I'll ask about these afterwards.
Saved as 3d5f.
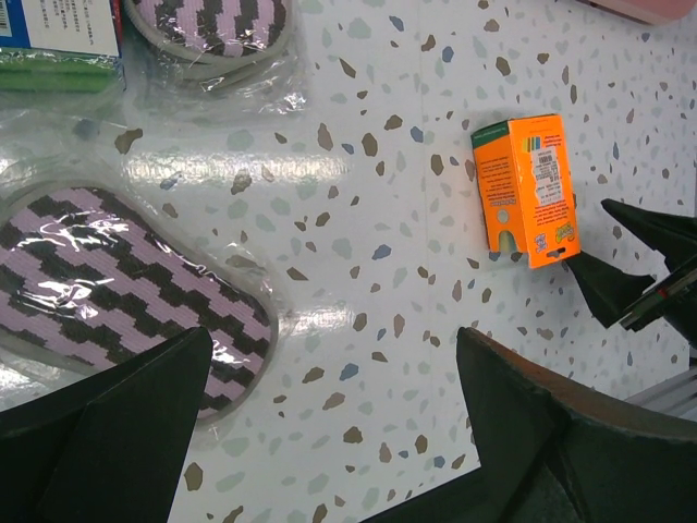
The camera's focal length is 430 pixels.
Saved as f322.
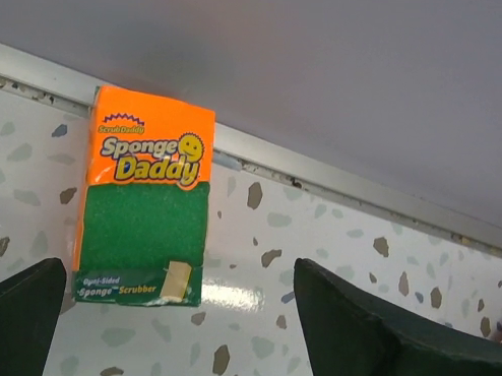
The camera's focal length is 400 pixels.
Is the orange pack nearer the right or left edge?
left
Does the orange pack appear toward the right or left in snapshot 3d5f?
right
